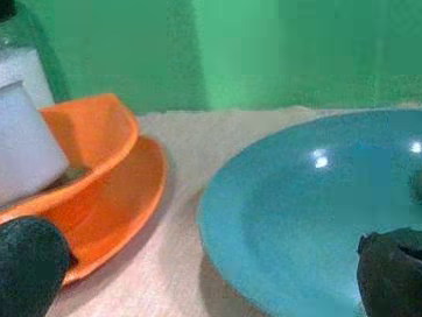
The front-to-back separation from the mug at [1, 148] back to the orange bowl at [99, 148] is 5.4cm.
In terms of distance to the camera, between the spot at pixel [324, 307] and the spot at pixel [409, 247] the larger belongs to the spot at pixel [324, 307].
As far as I can tell, the spot at pixel [195, 316] is 23.6cm from the camera.
As far as I can tell, the spot at pixel [188, 0] is 43.5cm from the camera.
